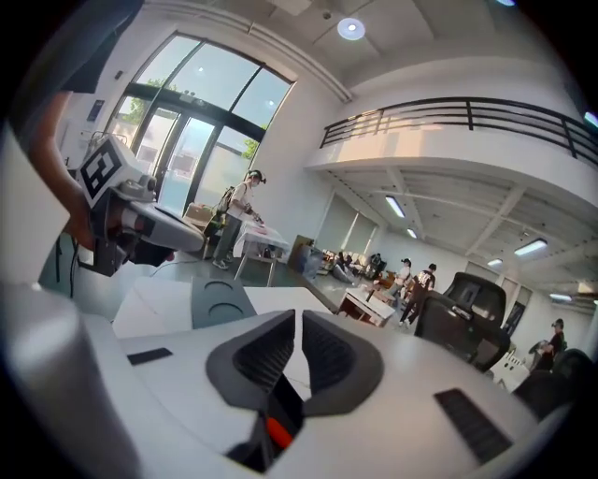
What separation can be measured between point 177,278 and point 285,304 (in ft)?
6.577

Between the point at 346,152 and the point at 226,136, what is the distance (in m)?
2.539

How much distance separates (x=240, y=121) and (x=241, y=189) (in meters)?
1.919

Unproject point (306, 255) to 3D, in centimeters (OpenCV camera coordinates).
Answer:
(12.7, 43.8, 387.7)

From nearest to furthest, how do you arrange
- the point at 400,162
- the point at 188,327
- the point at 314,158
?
1. the point at 188,327
2. the point at 400,162
3. the point at 314,158

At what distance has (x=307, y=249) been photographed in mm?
3878

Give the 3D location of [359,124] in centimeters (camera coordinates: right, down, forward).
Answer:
(126.1, -251.6, 243.2)

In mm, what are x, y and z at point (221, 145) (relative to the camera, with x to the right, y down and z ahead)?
(-1713, -2040, 2454)

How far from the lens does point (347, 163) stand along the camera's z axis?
2365mm

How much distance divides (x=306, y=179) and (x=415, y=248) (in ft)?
16.127

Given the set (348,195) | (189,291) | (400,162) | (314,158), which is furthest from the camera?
(348,195)

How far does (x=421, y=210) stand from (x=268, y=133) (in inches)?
173.60

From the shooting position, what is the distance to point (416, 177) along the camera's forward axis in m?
2.064

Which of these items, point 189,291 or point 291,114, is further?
point 291,114

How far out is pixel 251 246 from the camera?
1.886 m

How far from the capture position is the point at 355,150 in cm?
213.7

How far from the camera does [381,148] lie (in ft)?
5.677

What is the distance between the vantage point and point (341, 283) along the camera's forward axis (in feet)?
15.169

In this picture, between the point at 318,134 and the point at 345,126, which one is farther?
the point at 318,134

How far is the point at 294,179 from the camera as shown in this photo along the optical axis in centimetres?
333.9

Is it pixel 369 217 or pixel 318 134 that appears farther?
pixel 369 217

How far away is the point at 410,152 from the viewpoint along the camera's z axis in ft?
4.522

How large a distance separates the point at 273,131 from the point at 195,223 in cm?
253.3
